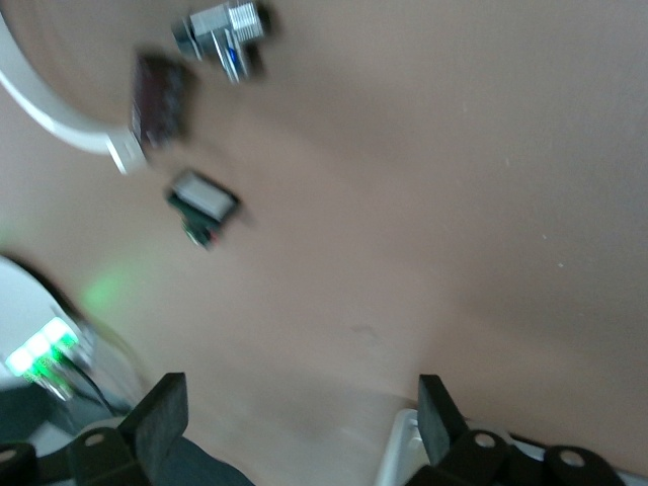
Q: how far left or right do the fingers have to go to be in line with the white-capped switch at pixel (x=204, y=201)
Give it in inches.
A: left 3.3in
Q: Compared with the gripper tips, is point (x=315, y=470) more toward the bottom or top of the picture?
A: bottom
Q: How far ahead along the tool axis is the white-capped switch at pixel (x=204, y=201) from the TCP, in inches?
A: 5.7in
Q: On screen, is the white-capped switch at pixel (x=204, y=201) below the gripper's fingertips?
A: no
